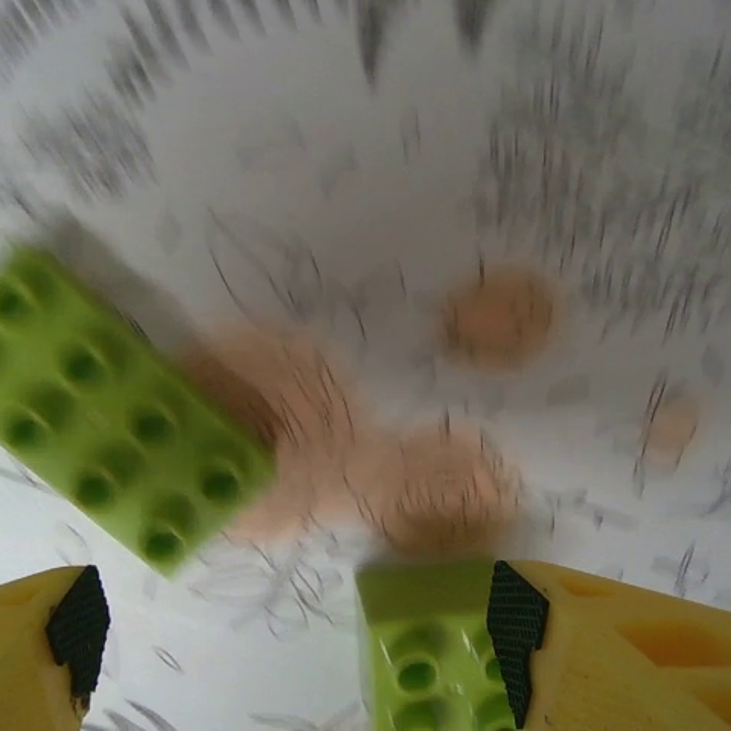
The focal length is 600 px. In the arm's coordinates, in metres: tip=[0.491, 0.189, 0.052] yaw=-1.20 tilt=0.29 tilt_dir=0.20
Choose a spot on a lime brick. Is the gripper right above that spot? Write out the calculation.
Lime brick: at (425, 648)
Where the gripper would land: (289, 510)
Gap right in the picture ≈ 0.024 m
Gap up in the picture ≈ -0.020 m
Picture right, in the arm's axes = (cos(yaw), sin(yaw)) = (cos(-1.20), sin(-1.20)) = (0.362, -0.932)
Picture up, in the arm's axes = (-sin(yaw), cos(yaw)) = (0.932, 0.362)
Move = gap right × picture right + gap up × picture up = 0.024 × (0.362, -0.932) + (-0.020) × (0.932, 0.362) = (-0.010, -0.030) m
Target = tip + move = (0.491, 0.189) + (-0.010, -0.030) = (0.481, 0.159) m
Distance to move = √((-0.010)² + (-0.030)²) = 0.032 m
Lined up (within 0.02 m)? 0.032 ≥ 0.02, so no
